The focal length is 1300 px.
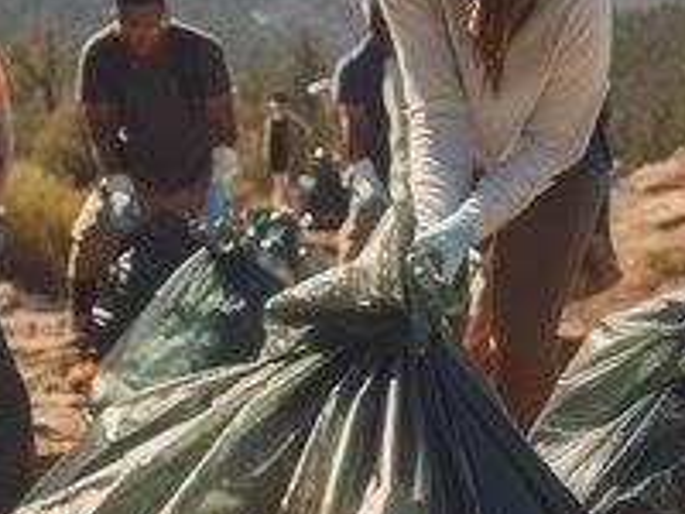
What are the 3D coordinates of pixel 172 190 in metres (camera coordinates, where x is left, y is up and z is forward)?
(0.69, 0.28, 5.49)

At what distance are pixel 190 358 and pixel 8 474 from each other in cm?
60

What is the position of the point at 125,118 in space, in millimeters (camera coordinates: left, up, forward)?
(878, 575, 5450)

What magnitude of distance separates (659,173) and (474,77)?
14.4 meters

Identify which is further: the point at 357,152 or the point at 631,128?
the point at 631,128

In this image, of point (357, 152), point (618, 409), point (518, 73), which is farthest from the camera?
point (357, 152)

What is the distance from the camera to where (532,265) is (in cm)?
280

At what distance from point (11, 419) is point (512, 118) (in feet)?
6.07

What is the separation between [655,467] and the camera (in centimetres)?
191

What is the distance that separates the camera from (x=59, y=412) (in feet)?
19.3

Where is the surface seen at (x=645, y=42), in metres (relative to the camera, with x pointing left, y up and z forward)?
(-17.63, 12.40, 73.43)

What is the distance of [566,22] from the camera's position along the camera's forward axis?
256cm

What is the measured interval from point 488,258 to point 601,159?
35 cm

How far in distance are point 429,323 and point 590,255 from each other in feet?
6.54

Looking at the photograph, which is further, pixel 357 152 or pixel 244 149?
pixel 244 149

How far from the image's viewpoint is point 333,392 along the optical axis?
1.62m

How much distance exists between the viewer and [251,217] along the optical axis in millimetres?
4718

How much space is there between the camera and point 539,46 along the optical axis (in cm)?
260

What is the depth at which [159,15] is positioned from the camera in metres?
5.37

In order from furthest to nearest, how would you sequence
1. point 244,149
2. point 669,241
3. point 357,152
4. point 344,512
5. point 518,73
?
point 244,149 > point 669,241 > point 357,152 > point 518,73 > point 344,512

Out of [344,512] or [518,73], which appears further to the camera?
[518,73]

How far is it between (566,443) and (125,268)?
3.49 meters

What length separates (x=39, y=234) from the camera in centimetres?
1125
